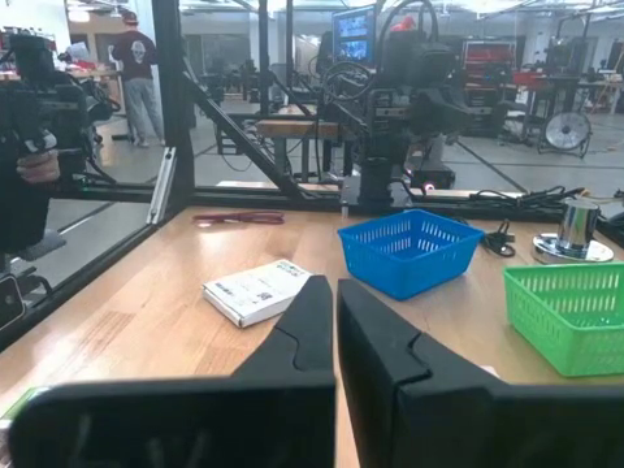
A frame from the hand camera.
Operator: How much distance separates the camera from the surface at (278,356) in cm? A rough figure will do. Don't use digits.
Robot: seven centimetres
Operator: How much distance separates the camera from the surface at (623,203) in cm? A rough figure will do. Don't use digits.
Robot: three hundred thirty-nine centimetres
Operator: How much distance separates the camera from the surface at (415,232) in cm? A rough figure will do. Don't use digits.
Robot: sixty centimetres
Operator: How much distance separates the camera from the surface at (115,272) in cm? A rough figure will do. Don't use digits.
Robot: fifty-three centimetres
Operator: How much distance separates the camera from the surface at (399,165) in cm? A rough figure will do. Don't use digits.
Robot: seventy-three centimetres
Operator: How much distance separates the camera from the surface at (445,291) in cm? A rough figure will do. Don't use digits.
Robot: fifty centimetres
